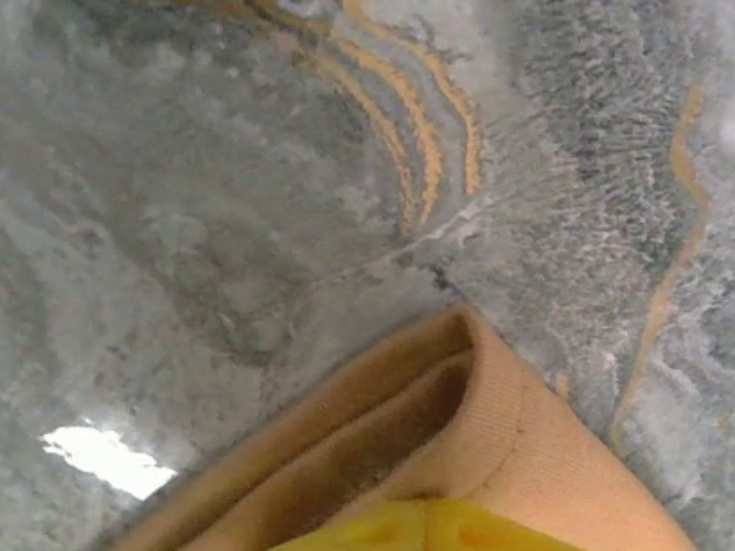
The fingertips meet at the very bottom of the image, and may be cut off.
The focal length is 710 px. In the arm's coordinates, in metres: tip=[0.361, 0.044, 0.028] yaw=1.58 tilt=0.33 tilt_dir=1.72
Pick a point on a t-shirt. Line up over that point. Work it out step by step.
T-shirt: pixel (532, 435)
Going straight down, the gripper lands at: (394, 473)
Error right in the picture ≈ 0.015 m
Error up in the picture ≈ 0.013 m
Picture right, in the arm's axes = (cos(yaw), sin(yaw)) = (cos(1.58), sin(1.58)) = (-0.009, 1.000)
Picture up, in the arm's axes = (-sin(yaw), cos(yaw)) = (-1.000, -0.009)
Move = error right × picture right + error up × picture up = 0.015 × (-0.009, 1.000) + 0.013 × (-1.000, -0.009) = (-0.013, 0.015) m
New position = tip + move = (0.361, 0.044) + (-0.013, 0.015) = (0.348, 0.059) m
Distance to move = √((-0.013)² + 0.015²) = 0.01985 m
Lined up before the move (within 0.02 m)? 0.01985 < 0.02, so yes
